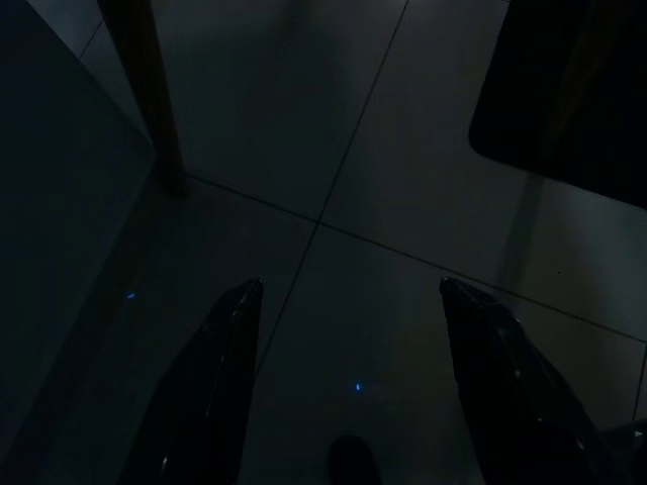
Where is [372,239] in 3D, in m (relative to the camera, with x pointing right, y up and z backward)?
(0.087, 0.005, -0.751)

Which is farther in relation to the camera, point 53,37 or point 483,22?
point 483,22

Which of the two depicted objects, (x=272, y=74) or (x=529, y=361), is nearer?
(x=529, y=361)

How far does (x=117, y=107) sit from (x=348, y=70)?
475 millimetres

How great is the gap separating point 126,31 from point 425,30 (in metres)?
0.643

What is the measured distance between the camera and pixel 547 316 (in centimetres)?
70.3

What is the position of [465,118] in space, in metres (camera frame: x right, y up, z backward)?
(0.279, 0.245, -0.809)

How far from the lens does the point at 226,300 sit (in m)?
0.093

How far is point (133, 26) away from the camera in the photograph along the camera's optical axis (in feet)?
1.390

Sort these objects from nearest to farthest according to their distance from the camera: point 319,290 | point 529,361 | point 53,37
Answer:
point 529,361
point 53,37
point 319,290

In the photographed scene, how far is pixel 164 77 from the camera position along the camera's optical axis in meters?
0.510

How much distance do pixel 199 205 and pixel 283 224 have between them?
17.1 centimetres

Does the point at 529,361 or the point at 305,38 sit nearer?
the point at 529,361

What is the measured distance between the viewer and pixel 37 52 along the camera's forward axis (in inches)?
16.22

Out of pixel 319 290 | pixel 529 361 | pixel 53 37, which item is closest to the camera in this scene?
pixel 529 361

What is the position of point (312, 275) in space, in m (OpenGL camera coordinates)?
(-0.021, -0.059, -0.738)

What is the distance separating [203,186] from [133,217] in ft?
0.504

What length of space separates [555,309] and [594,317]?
0.068 meters

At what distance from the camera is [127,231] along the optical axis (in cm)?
69.1

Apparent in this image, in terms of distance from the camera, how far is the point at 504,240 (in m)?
0.743

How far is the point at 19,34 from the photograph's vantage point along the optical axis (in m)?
0.390

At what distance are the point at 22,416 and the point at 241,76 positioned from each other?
0.704 metres

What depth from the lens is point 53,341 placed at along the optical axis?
0.583m
